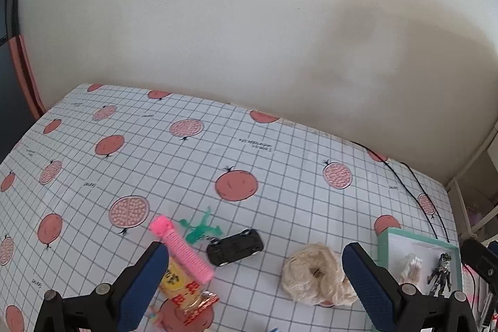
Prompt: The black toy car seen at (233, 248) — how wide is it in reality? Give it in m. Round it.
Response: 0.03 meters

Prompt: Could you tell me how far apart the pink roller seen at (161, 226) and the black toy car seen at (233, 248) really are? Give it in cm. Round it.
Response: 10 centimeters

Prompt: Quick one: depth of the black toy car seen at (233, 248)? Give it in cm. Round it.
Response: 27 centimeters

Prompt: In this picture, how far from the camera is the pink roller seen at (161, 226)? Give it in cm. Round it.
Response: 27 centimeters

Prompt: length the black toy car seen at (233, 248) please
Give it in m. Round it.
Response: 0.07 meters

